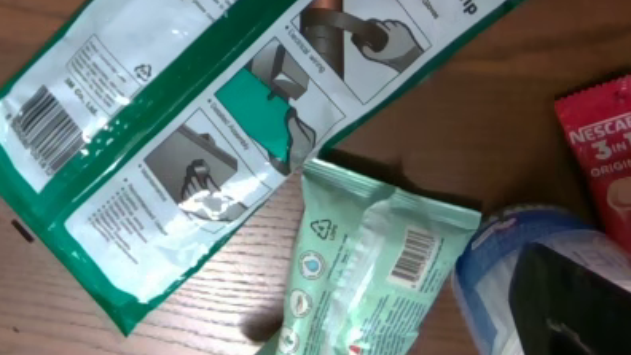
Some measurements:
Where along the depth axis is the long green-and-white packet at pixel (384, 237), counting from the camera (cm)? ~23.6 cm
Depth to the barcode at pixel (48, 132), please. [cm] ~25.8 cm
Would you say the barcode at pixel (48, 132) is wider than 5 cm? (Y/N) N
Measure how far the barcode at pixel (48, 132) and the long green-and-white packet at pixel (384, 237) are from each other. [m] ~0.170 m
